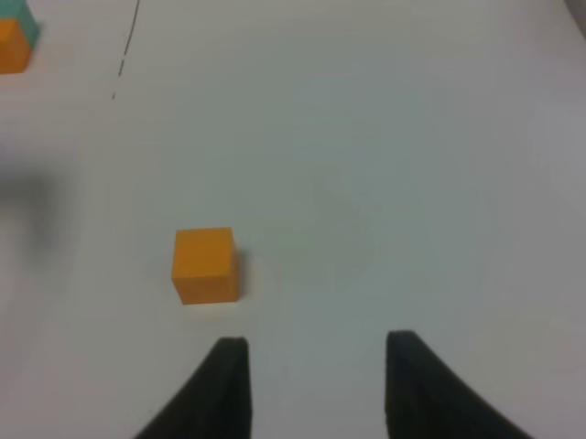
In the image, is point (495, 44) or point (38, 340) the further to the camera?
point (495, 44)

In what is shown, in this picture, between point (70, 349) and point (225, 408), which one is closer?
point (225, 408)

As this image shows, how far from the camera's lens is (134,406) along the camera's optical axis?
35.7cm

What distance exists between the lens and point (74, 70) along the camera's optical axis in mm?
584

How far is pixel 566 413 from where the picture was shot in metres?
0.34

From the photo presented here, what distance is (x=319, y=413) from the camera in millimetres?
347

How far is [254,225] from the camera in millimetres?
444

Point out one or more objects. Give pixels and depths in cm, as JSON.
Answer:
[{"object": "table", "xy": [412, 183], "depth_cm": 46.4}]

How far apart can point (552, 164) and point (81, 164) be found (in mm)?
409

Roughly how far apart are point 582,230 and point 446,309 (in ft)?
0.43

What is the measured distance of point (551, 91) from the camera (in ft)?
1.73

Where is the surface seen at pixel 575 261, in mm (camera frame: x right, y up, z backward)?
(208, -28, -408)

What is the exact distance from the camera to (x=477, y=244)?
16.59 inches

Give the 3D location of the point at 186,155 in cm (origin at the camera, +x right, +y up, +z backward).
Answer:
(-9.5, 6.2, -49.8)

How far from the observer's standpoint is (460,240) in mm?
424

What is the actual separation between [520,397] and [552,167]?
210 mm

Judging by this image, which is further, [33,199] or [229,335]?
[33,199]

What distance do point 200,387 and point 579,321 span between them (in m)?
0.36
